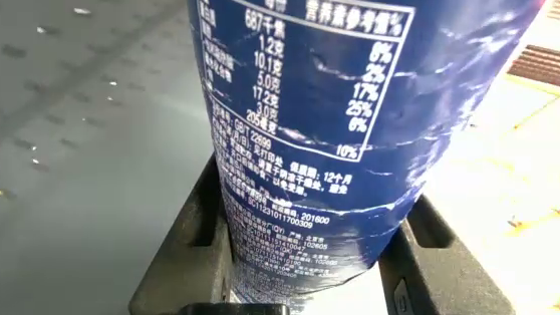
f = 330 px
1. distance camera pixel (x=60, y=238)
Answer in centimeters. Return JSON.
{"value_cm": 18.4}
2. distance camera pixel (x=19, y=95)
Answer in centimeters. Return JSON.
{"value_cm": 16.0}
3. distance camera pixel (x=166, y=118)
Answer in centimeters. Return JSON.
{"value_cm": 24.9}
4. distance camera pixel (x=64, y=73)
Answer in centimeters. Return JSON.
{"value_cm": 17.8}
